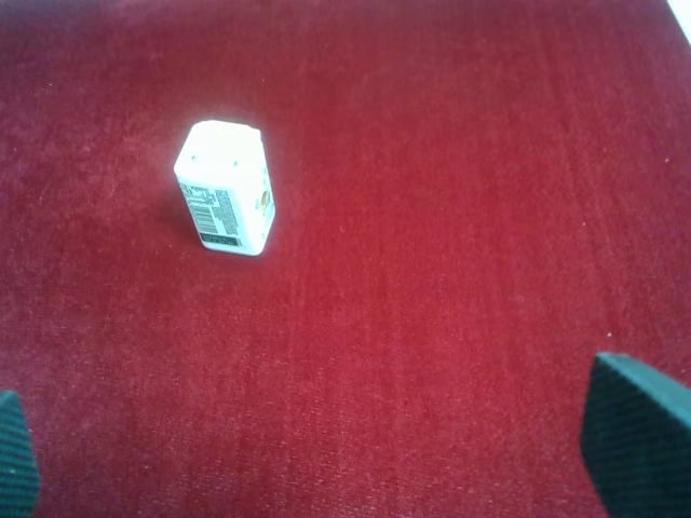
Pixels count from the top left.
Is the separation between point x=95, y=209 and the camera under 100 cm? yes
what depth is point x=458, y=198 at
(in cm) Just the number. 45.8
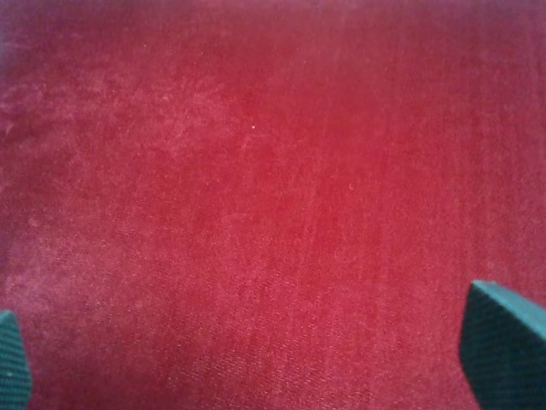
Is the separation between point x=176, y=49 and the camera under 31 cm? no
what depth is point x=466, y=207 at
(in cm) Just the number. 43.0
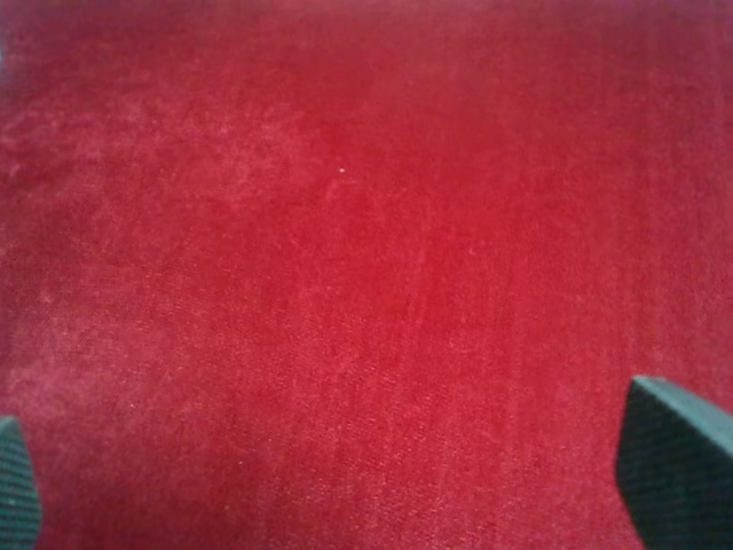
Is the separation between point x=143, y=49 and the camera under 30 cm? no
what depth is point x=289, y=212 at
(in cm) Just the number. 46.6
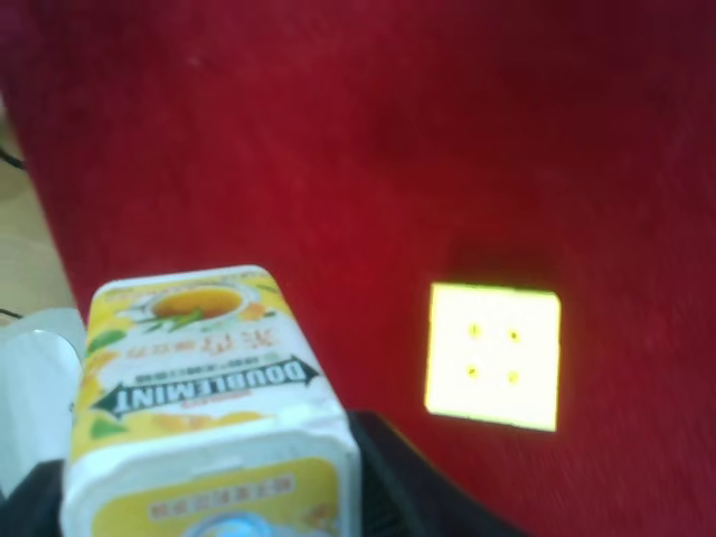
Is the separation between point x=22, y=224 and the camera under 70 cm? yes
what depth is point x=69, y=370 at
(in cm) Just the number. 40.3
